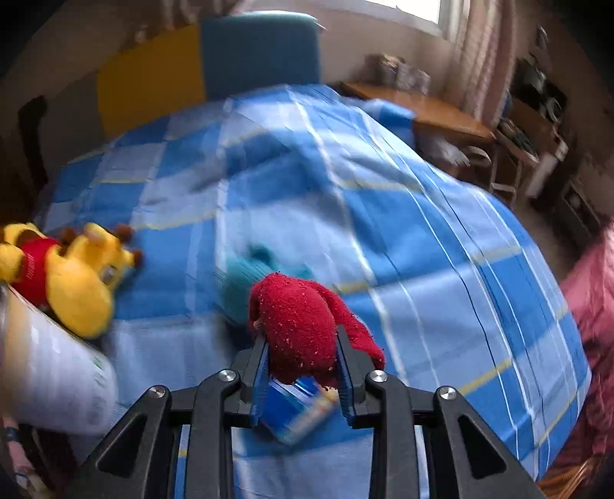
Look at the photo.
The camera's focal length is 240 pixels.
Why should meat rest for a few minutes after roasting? Resting helps the meat keep more of its juices when it is cut.
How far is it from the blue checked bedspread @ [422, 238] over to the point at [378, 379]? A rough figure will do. 0.29 m
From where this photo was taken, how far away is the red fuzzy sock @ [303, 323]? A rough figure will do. 0.11 m
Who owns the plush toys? Can't tell from the photo.
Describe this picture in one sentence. A black gripper holds a fuzzy red item above a bed with a blue and white checked cover, with yellow and red plush toys to the left and a wooden desk in the background.
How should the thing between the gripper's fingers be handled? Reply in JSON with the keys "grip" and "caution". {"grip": "gentle but firm, since it is soft and squashes easily", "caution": "avoid snagging or pulling the fuzzy fabric"}
